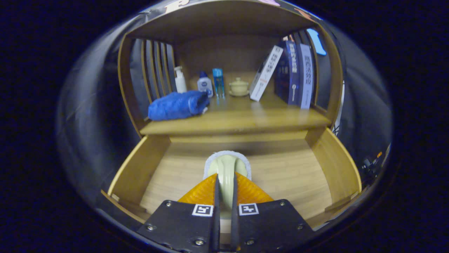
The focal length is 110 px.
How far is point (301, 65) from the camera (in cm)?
22.7
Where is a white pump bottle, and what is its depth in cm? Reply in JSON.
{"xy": [180, 80], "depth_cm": 40.8}
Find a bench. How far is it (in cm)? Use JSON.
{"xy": [245, 119], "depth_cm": 26.6}
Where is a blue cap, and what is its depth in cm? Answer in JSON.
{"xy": [203, 74], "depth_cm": 42.1}
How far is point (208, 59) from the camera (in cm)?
43.2
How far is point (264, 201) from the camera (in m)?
0.074
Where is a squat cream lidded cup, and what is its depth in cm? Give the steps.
Pixel: (239, 86)
Edge pixels: (229, 86), (248, 86)
Apparent span = 248 - 229 = 19 px
Real span ≈ 7.1 cm
Distance from the camera = focal length * real span / apparent span = 110 * 7.1 / 19 = 41.1 cm
